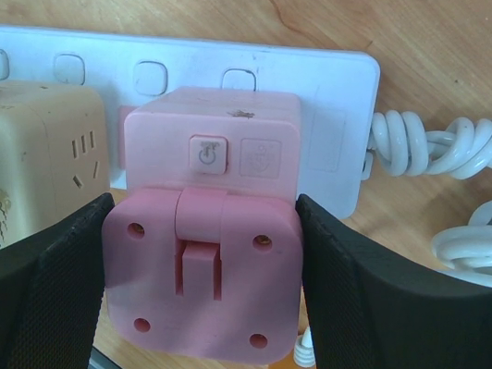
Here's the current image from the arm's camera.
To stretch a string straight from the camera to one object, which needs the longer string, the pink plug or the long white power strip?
The long white power strip

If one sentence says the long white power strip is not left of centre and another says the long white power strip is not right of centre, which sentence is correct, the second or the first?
The second

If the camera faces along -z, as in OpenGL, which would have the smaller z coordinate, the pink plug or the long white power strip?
The long white power strip

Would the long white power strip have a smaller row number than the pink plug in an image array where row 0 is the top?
Yes

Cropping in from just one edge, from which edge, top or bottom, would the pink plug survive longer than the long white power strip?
Top

